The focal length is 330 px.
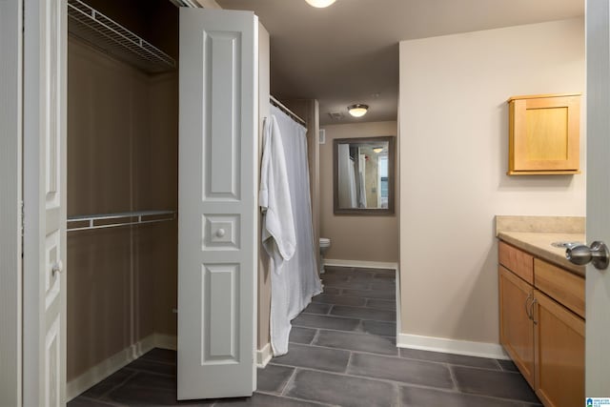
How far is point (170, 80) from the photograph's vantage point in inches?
93.1

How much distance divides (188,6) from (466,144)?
205 centimetres

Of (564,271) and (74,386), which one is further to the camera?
(74,386)

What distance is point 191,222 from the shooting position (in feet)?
5.95

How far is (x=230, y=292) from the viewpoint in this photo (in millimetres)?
1830

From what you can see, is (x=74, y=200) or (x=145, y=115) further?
(x=145, y=115)

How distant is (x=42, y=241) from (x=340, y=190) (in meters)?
4.65

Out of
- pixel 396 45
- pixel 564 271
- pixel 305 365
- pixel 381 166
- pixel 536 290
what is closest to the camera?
pixel 564 271

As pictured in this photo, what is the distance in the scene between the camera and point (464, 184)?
2.43 meters

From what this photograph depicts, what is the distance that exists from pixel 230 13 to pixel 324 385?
2.23m

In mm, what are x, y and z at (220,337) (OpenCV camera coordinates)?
(-473, 754, 1829)

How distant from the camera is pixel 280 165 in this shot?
7.55ft

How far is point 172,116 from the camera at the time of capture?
7.77ft

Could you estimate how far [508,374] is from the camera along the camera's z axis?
2123 mm

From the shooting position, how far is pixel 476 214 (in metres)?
2.42

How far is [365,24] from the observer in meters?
2.31

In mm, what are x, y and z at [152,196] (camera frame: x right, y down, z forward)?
(-1131, -49, 2408)

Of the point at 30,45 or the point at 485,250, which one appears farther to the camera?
the point at 485,250

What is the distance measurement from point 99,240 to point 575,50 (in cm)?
340

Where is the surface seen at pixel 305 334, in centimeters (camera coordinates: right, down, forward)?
(0, 109, 273)

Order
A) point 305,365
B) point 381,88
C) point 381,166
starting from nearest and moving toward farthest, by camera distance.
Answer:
point 305,365 < point 381,88 < point 381,166

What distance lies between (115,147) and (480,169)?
2.56 metres

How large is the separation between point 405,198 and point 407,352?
3.78ft
